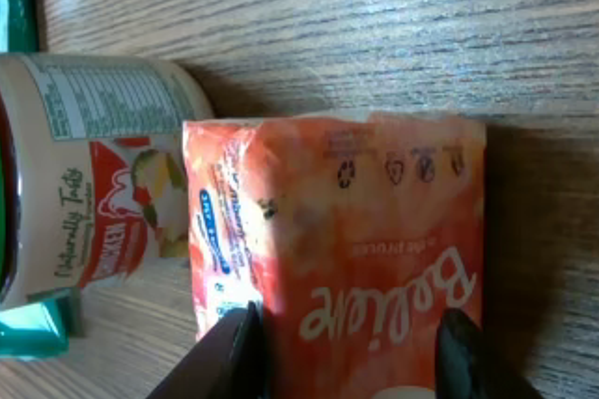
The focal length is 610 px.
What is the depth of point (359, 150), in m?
0.09
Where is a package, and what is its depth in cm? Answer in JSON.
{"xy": [338, 200], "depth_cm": 8.9}
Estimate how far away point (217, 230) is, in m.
0.10
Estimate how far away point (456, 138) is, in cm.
10.0
